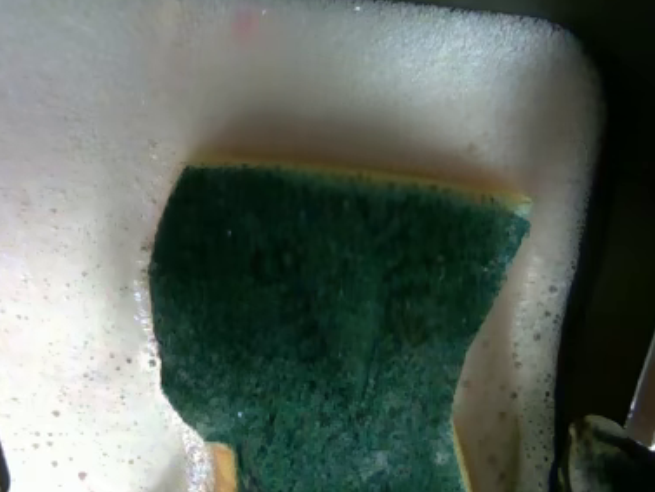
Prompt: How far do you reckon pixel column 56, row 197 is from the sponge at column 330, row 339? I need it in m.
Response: 0.066

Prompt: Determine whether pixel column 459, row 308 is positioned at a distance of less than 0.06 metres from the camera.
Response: Nope.

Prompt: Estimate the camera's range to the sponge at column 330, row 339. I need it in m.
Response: 0.116

